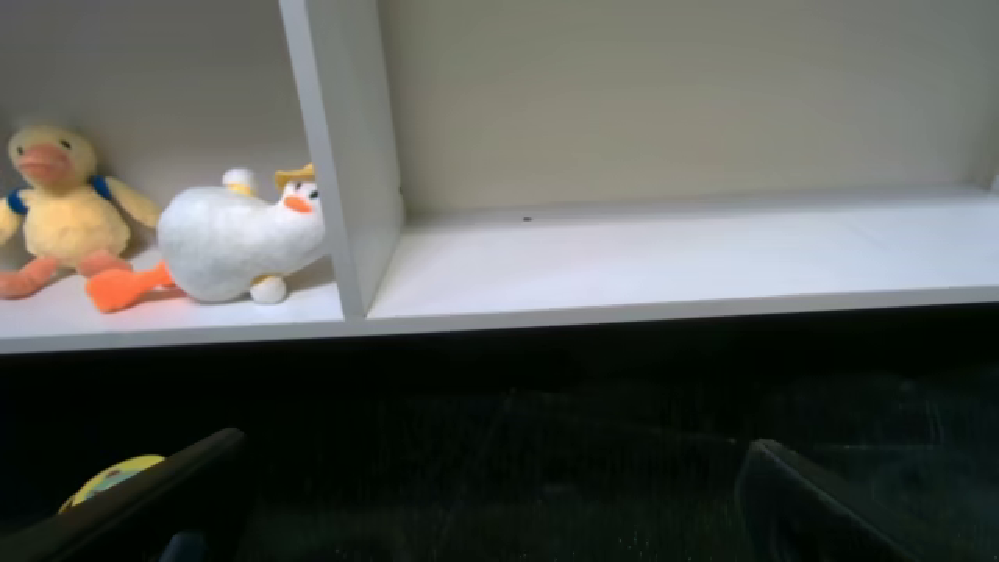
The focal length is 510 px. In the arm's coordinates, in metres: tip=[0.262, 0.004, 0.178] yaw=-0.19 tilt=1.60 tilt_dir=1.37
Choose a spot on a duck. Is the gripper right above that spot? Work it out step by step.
Duck: at (64, 203)
Where the gripper would land: below the image
Error right in the image ≈ -0.330 m
Error up in the image ≈ 0.288 m
Image right, in the arm's axes = (cos(yaw), sin(yaw)) = (cos(-0.19), sin(-0.19)) = (0.982, -0.189)
Image up, in the arm's axes = (-sin(yaw), cos(yaw)) = (0.189, 0.982)
Move = error right × image right + error up × image up = -0.330 × (0.982, -0.189) + 0.288 × (0.189, 0.982) = (-0.270, 0.345) m
New position = tip + move = (0.262, 0.004) + (-0.270, 0.345) = (-0.008, 0.349) m
Length of the move = √((-0.270)² + 0.345²) = 0.438 m
Lined up (within 0.02 m)? 0.438 ≥ 0.02, so no
